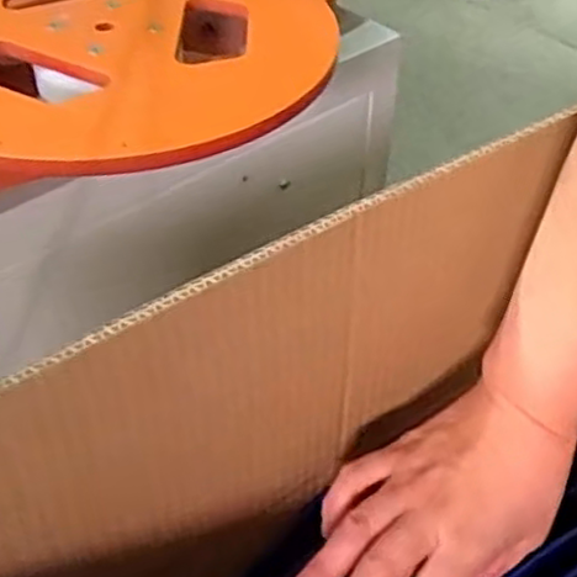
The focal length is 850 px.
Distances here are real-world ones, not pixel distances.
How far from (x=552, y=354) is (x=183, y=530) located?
0.20 metres

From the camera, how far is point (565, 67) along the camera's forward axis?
148.2 centimetres

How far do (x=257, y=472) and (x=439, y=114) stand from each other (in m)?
1.09

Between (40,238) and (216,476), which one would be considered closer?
(216,476)

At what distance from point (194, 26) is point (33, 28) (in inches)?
4.26

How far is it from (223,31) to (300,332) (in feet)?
0.83

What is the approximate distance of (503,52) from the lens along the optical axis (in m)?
1.50

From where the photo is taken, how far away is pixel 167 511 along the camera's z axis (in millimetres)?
413

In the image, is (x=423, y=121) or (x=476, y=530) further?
(x=423, y=121)

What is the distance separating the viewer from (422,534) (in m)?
0.42

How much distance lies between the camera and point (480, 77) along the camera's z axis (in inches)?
57.13

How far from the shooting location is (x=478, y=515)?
42.3 cm

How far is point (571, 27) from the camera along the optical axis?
1581mm

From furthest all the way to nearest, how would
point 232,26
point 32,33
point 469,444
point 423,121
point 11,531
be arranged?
1. point 423,121
2. point 232,26
3. point 32,33
4. point 469,444
5. point 11,531

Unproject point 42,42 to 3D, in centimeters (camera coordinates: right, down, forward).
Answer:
(-14.3, -14.2, 48.1)

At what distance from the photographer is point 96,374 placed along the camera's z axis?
0.33 m

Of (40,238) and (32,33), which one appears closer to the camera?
(32,33)

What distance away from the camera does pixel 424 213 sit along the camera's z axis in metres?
0.41

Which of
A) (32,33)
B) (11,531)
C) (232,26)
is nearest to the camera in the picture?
(11,531)

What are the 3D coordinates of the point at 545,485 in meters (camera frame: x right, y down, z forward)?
(0.128, 0.097, 0.435)

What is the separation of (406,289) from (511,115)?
1107 mm

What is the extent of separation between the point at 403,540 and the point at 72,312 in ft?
1.08

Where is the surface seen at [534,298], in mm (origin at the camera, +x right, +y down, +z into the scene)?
(119, 5, 412)
